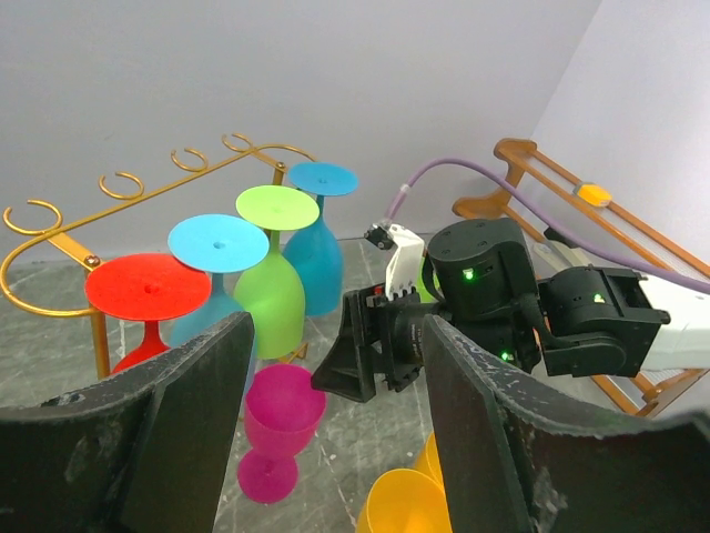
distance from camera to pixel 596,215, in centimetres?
69
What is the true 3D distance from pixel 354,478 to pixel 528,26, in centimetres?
84
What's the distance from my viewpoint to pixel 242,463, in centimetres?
54
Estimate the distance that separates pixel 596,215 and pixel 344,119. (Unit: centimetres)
46
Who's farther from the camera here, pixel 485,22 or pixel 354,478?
pixel 485,22
